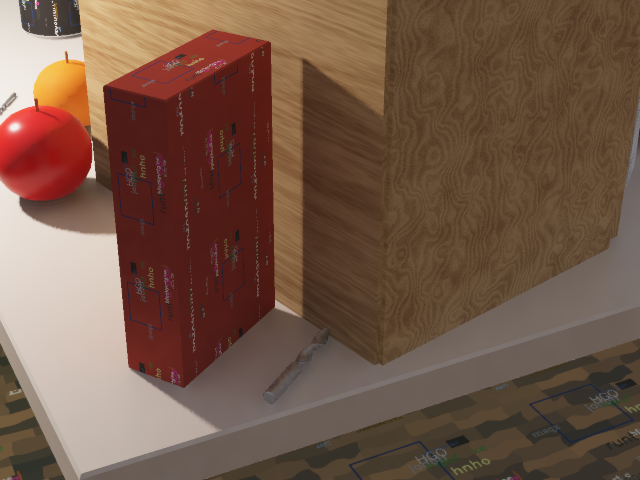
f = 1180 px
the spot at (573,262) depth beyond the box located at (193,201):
6.3 inches
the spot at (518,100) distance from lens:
26.6 inches
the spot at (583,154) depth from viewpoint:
29.2 inches
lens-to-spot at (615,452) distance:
80.4 inches
